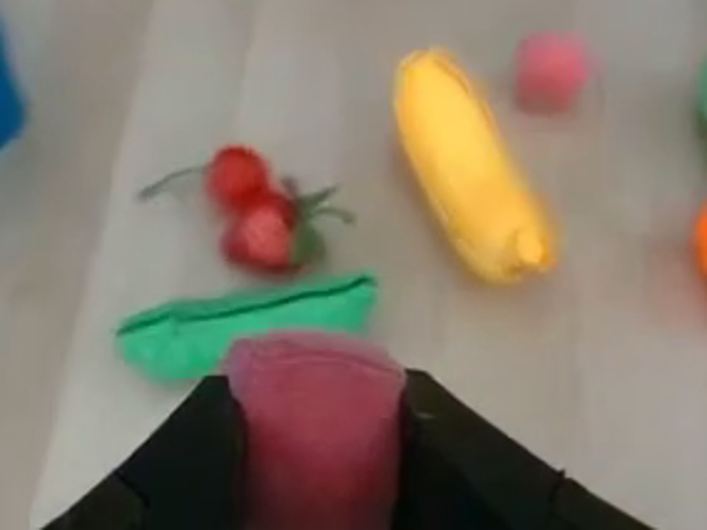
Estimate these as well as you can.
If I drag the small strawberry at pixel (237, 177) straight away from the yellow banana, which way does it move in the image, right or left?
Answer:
left
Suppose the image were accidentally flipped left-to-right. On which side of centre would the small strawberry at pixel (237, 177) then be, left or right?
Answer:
right
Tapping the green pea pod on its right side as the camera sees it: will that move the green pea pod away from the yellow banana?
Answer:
yes
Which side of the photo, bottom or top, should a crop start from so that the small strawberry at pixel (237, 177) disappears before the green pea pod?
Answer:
top
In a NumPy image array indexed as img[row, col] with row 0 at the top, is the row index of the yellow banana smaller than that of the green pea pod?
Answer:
yes
